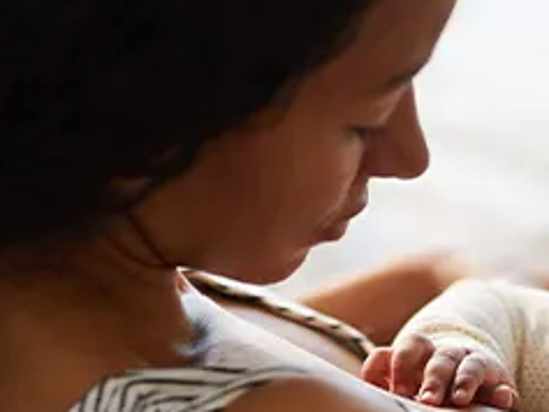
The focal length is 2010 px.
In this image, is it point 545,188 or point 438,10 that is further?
point 545,188

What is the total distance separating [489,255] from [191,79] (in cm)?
80

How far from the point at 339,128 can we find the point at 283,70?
0.06 metres

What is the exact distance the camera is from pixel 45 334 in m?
0.85

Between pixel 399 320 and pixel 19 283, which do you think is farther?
pixel 399 320

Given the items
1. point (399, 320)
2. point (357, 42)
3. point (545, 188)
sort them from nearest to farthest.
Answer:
point (357, 42) < point (399, 320) < point (545, 188)

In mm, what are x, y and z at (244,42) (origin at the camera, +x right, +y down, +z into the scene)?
(-11, -60, 745)

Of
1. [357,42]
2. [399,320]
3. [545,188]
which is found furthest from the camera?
[545,188]

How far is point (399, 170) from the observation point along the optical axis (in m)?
0.87

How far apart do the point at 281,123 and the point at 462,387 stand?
0.29 m

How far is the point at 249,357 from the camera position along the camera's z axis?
86cm

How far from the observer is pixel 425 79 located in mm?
2049

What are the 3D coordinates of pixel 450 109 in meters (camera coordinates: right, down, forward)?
(0.17, -0.10, 1.98)

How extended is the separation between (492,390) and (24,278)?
11.9 inches

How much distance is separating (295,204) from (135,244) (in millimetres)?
74

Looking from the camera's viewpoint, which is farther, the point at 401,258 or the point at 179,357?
the point at 401,258

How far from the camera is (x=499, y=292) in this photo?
1.24 m

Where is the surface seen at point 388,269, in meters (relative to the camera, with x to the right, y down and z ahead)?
(0.08, 0.04, 1.40)

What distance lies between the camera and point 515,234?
5.85ft

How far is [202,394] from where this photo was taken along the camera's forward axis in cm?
81

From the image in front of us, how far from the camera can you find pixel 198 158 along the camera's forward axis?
2.58 ft

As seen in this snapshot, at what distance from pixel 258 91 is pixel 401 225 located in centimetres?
103

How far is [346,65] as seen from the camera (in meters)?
0.79
